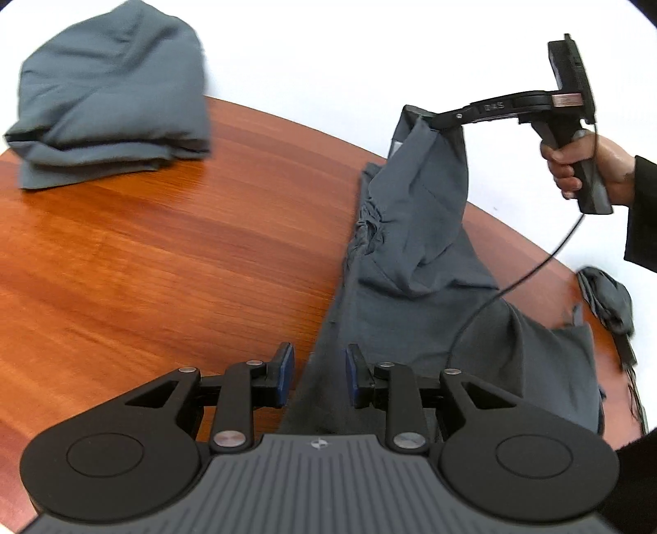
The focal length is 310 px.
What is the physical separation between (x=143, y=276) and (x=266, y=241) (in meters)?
0.13

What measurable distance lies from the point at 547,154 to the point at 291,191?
0.30 m

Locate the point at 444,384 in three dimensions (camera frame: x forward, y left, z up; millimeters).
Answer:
(90, -39, -35)

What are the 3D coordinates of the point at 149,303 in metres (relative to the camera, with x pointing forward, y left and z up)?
(0.209, 0.137, -0.021)

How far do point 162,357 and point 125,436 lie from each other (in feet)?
0.51

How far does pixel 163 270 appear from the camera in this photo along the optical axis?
0.23 m

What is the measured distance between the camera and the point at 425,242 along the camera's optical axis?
35.7 cm

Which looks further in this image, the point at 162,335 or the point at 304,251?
the point at 304,251

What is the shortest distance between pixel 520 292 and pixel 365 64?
1.581 ft

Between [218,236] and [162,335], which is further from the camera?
[218,236]

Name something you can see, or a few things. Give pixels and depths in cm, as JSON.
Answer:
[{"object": "round wooden table", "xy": [164, 267], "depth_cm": 23.3}]

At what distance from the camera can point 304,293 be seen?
0.917 ft

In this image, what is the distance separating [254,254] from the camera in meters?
0.28

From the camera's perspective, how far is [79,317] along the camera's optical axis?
17.3 cm

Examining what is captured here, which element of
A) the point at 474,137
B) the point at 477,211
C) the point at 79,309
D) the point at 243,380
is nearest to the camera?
the point at 243,380

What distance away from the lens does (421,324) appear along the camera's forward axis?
29.9 cm

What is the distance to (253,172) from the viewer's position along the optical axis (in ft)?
1.19

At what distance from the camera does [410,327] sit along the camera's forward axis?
289mm
